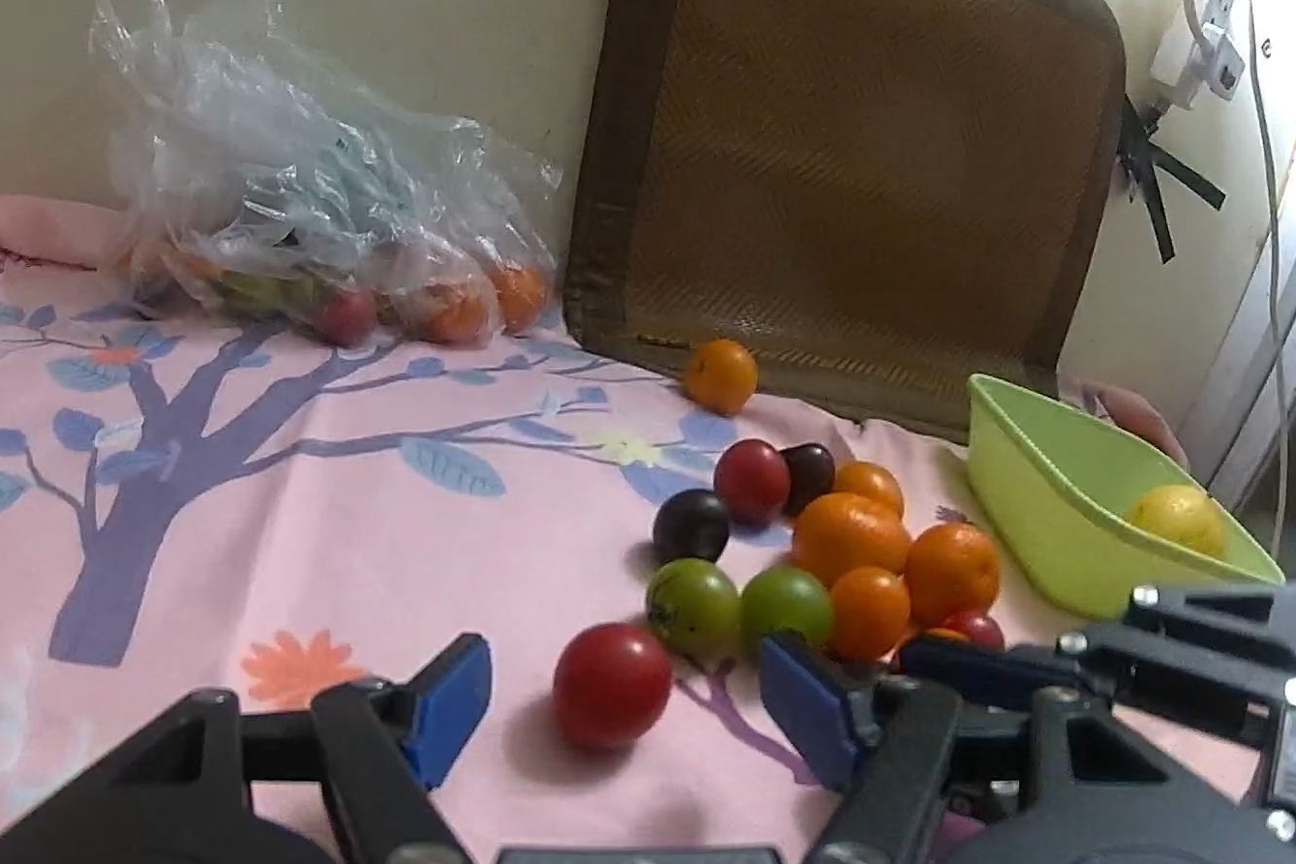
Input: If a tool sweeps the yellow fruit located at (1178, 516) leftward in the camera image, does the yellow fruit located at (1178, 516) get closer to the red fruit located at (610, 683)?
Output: yes
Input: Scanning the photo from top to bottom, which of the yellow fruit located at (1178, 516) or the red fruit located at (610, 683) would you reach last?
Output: the red fruit
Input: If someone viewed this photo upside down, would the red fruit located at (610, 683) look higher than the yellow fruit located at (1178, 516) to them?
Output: yes
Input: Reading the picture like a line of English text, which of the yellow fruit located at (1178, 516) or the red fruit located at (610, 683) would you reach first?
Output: the red fruit
